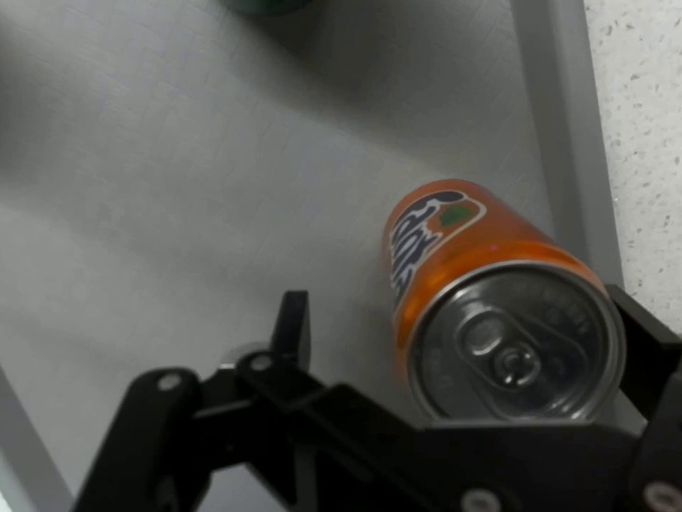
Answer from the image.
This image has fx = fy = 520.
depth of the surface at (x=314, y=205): 22.2 cm.
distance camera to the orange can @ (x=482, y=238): 13.4 cm.
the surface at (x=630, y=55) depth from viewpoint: 20.1 cm.
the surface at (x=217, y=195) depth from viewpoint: 22.3 cm.
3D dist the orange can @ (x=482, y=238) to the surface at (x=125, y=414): 9.2 cm.
